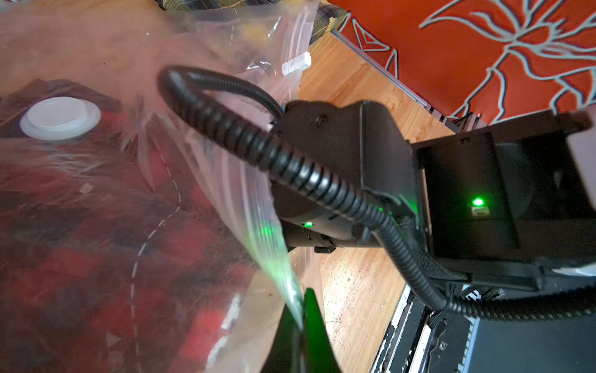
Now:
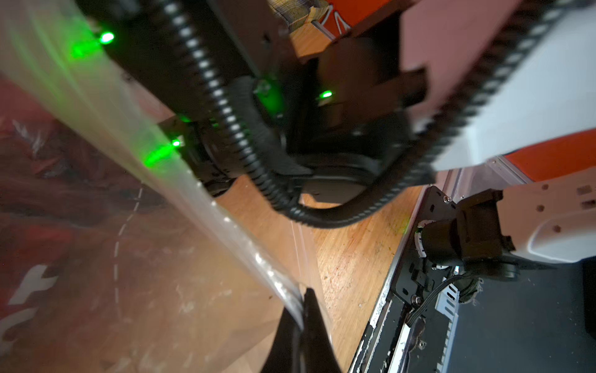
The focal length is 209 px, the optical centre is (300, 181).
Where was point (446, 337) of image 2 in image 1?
[467, 339]
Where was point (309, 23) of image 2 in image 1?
[327, 33]
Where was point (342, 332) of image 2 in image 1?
[365, 331]
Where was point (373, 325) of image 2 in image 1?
[395, 326]
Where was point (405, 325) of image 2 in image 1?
[426, 327]
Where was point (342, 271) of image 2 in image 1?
[365, 274]
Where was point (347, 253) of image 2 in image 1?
[369, 257]
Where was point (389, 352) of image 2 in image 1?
[411, 351]
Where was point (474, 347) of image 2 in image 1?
[496, 350]
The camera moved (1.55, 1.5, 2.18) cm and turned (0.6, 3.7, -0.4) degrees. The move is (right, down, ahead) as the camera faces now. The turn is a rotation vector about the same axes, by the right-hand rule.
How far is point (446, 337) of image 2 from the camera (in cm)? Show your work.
In image 1: (467, 339)
Lens distortion: small, but non-square pixels can throw off triangulation
Depth ~ 30.5 cm
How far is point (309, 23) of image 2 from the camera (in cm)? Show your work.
In image 1: (327, 33)
Lens distortion: small, but non-square pixels can throw off triangulation
Depth ~ 43.7 cm
